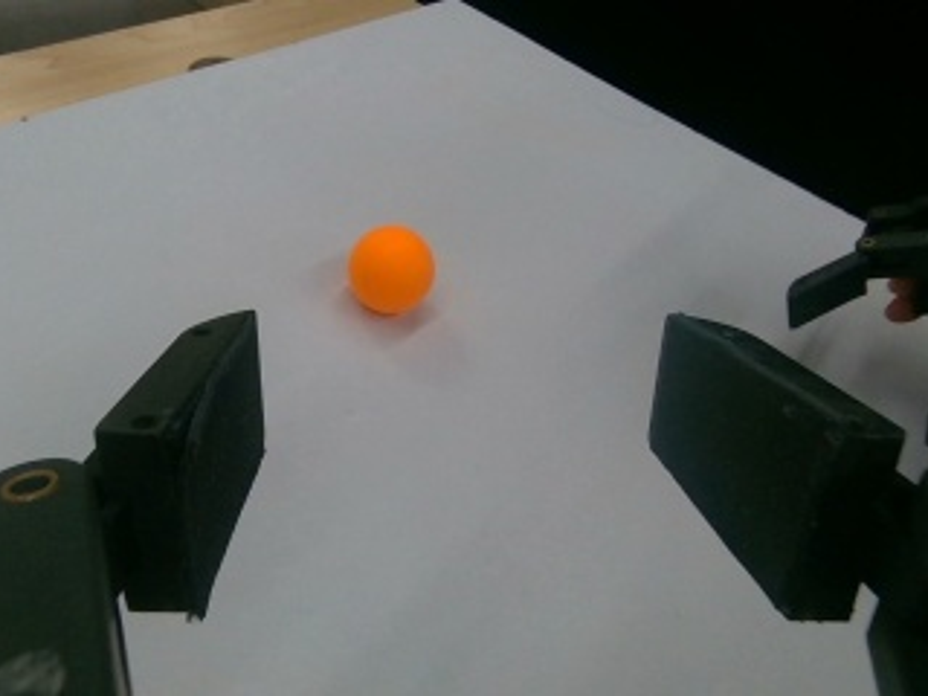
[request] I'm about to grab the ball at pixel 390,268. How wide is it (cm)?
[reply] Probably around 4.1 cm.
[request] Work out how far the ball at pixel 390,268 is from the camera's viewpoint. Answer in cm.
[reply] Close to 27.9 cm.
